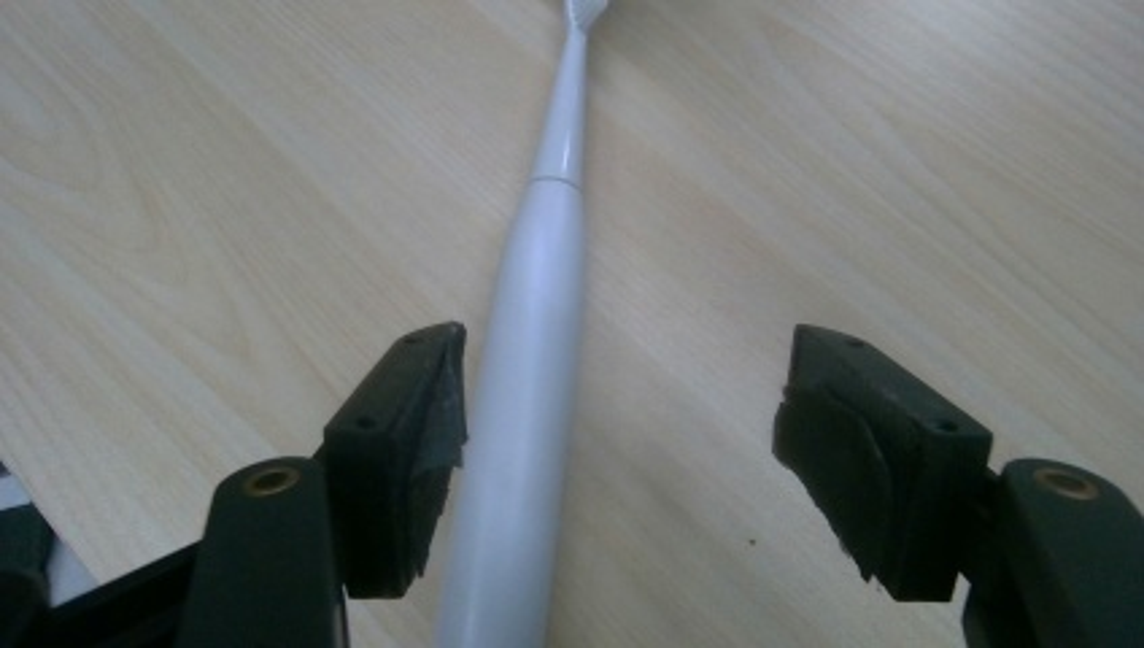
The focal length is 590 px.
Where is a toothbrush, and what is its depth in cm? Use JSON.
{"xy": [505, 527], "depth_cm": 13.5}
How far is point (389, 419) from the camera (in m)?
0.07
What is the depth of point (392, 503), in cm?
6.8
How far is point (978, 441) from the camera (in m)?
0.07
